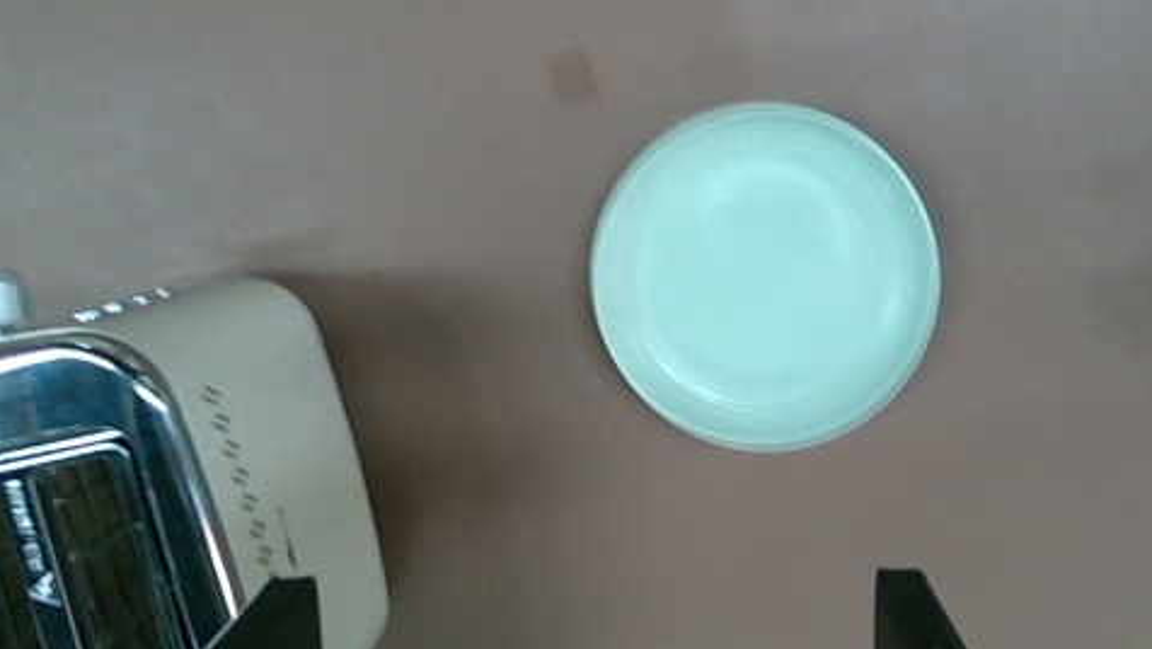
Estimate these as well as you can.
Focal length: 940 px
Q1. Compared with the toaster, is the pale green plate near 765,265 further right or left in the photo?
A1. right

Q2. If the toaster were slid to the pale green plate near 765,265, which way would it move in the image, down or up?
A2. up

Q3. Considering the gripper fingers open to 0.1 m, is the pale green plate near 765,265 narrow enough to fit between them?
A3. no

